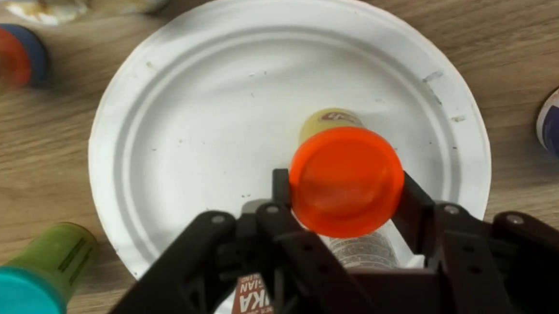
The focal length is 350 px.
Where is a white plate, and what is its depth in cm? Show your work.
Location: (207, 102)
Edges: (88, 153), (468, 87)
Size in the image = √((468 − 88)² + (153 − 87)²) = 386 px
Real size ≈ 19.9 cm
Depth = focal length × real size / size in the image = 350 × 19.9 / 386 = 18.0 cm
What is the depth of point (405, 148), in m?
0.20
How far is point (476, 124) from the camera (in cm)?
17.7
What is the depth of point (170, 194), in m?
0.21
